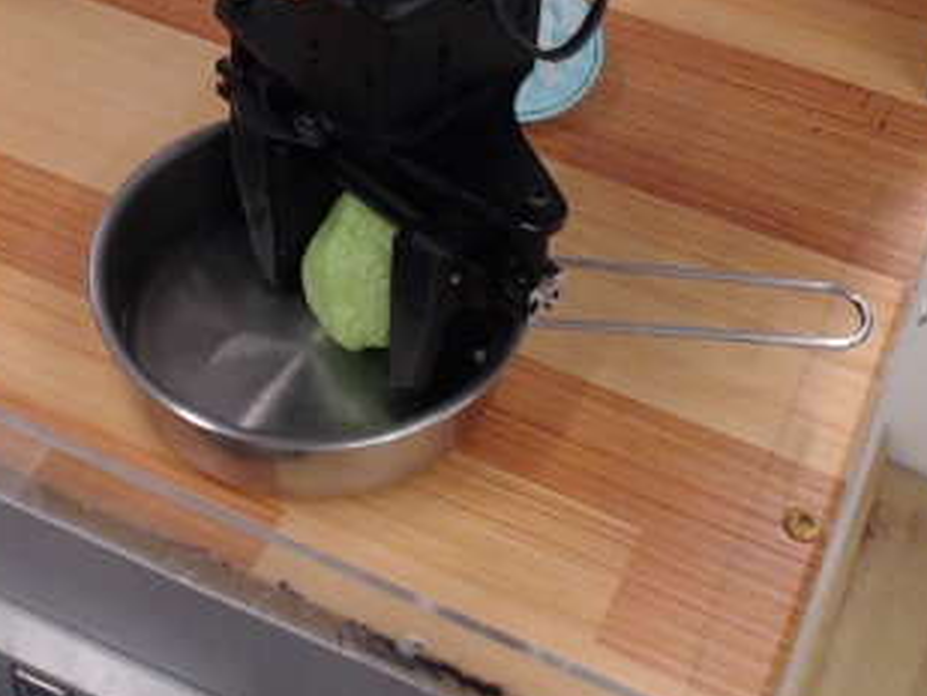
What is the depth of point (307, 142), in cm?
41.3
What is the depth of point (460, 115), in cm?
38.4
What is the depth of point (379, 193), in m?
0.40
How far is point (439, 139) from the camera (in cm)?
37.8
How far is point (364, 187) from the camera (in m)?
0.40
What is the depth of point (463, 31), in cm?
37.4
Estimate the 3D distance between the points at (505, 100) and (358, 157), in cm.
3.6
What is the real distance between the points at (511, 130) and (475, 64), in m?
0.02
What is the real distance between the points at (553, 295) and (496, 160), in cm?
3.1
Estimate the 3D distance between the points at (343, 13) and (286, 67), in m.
0.04
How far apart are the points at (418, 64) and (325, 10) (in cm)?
2.2
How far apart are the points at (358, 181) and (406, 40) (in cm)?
5.1
